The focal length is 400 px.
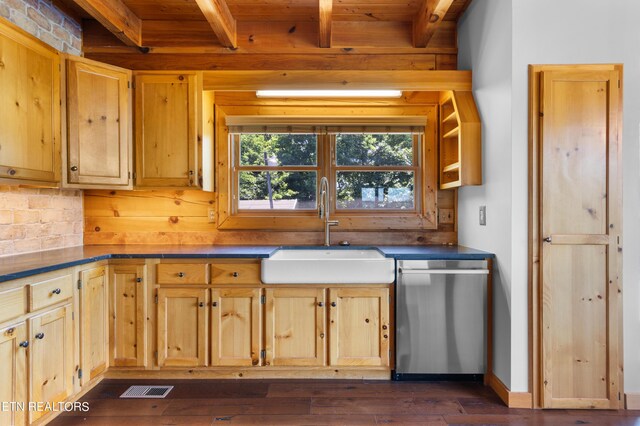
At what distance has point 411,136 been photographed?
3.46m

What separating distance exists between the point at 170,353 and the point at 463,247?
229cm

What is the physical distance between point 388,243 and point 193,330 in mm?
1668

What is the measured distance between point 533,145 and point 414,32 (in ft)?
4.78

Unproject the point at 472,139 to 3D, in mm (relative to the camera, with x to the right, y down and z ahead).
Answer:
(1069, -515, 2803)

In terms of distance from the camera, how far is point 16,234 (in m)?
2.65

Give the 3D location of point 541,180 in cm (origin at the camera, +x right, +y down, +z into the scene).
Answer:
(133, -19, 239)

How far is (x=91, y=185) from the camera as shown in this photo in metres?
2.79

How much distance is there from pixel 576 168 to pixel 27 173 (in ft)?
10.8

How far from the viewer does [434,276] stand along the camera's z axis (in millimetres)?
2691

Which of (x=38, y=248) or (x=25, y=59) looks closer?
(x=25, y=59)

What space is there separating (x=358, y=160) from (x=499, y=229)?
134cm

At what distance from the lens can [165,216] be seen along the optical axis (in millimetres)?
3346

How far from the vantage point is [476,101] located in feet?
9.71

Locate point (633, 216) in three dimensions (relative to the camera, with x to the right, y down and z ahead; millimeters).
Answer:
(1876, 21, 2393)

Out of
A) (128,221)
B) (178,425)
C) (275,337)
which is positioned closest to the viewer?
(178,425)

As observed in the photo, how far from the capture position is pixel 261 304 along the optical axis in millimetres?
2744

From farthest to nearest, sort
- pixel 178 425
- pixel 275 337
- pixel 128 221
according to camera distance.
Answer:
pixel 128 221
pixel 275 337
pixel 178 425

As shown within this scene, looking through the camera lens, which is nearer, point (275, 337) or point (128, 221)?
point (275, 337)

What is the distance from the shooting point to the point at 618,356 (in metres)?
2.37

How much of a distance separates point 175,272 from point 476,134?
90.8 inches

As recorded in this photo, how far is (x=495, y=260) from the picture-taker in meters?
2.66

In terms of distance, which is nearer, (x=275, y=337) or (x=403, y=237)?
(x=275, y=337)
